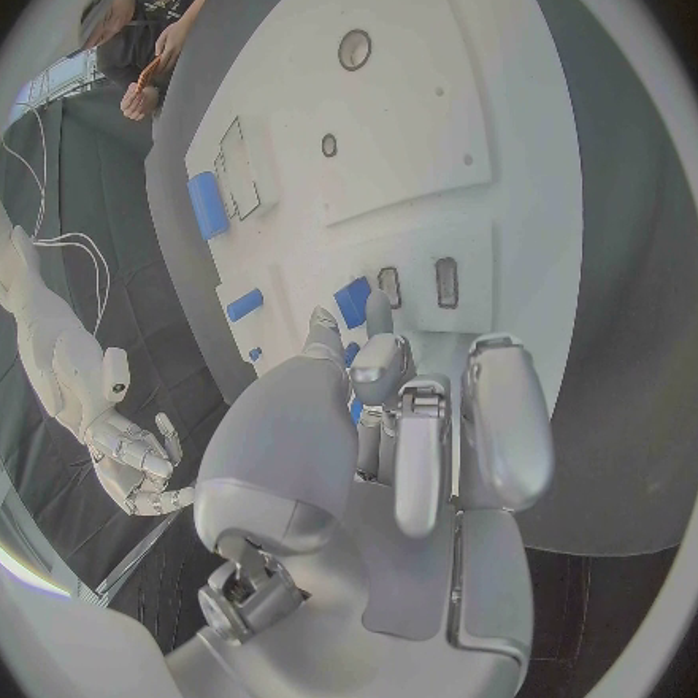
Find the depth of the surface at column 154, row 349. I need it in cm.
about 74 cm

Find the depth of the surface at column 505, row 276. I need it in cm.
about 10 cm

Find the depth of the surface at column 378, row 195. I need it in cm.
about 11 cm

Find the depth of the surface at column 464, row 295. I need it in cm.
about 11 cm

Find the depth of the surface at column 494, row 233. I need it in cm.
about 9 cm

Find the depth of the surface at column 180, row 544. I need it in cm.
about 63 cm

